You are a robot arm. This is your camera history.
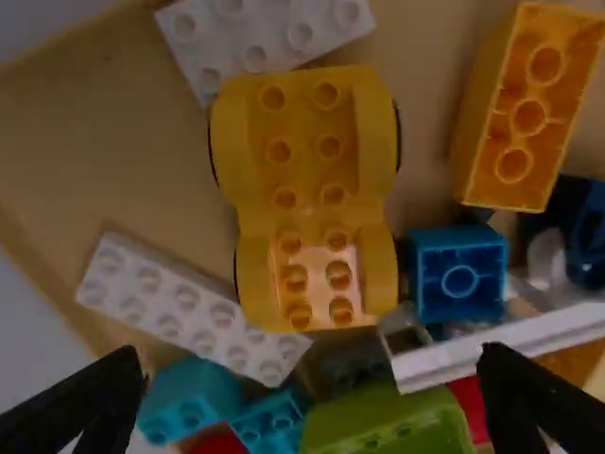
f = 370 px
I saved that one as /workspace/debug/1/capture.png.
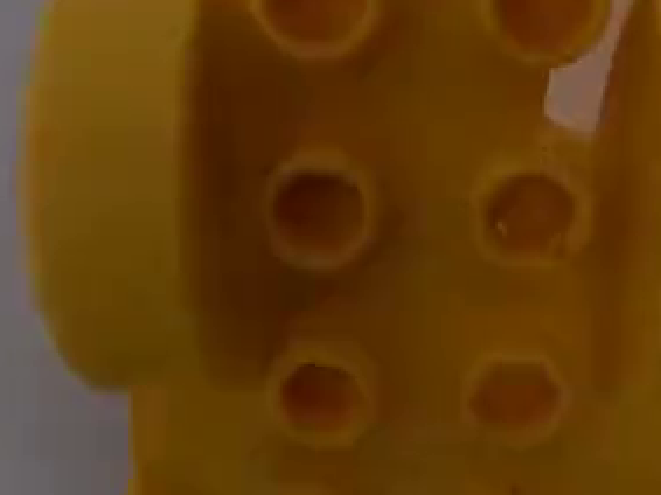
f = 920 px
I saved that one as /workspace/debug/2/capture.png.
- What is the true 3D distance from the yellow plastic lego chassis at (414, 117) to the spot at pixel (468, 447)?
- 2.8 centimeters
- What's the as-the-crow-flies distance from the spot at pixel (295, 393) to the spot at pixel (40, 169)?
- 2.6 centimeters
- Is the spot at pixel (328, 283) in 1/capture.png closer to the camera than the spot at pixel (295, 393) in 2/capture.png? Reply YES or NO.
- NO
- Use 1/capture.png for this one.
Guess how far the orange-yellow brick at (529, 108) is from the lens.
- 12.6 centimeters
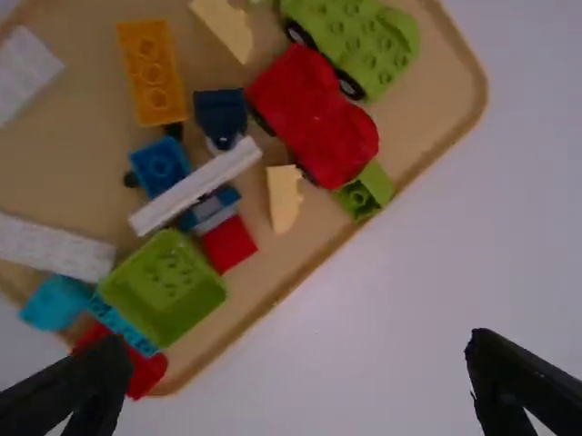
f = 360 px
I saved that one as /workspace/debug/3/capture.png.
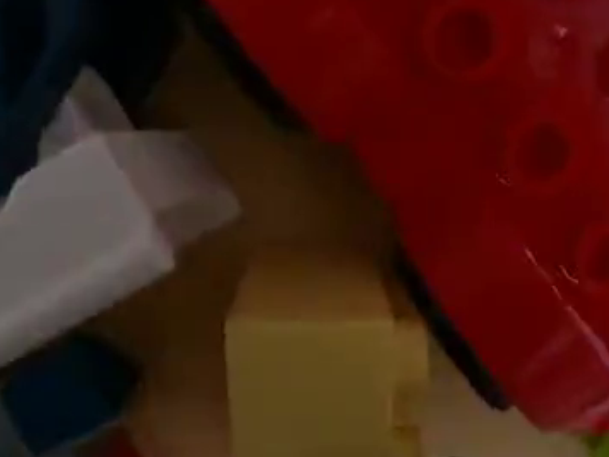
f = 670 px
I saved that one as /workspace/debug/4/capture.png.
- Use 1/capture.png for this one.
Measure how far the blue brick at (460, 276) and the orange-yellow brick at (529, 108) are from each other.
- 6.4 centimeters
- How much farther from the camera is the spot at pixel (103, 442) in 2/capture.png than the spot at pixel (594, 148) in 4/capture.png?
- 3.4 centimeters
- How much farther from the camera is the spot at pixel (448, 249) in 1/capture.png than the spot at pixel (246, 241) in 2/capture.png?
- 6.4 centimeters
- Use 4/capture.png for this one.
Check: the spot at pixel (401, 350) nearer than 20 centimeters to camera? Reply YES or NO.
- YES
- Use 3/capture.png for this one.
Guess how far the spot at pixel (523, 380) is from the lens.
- 7.0 centimeters
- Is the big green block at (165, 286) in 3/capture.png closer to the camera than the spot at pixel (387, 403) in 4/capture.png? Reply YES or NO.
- NO
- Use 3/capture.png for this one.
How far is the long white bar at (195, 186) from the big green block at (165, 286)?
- 7.3 centimeters
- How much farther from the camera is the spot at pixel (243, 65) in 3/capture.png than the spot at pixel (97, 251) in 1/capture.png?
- 10.4 centimeters
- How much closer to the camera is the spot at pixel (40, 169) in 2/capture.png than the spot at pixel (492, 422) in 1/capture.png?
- 2.5 centimeters
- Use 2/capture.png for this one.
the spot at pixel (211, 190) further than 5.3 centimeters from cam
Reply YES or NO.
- YES
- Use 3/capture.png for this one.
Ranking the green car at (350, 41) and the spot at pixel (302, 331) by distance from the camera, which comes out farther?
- the spot at pixel (302, 331)
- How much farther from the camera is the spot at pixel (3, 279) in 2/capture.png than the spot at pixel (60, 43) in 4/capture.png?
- 3.7 centimeters
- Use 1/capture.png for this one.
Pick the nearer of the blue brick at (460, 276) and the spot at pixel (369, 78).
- the spot at pixel (369, 78)
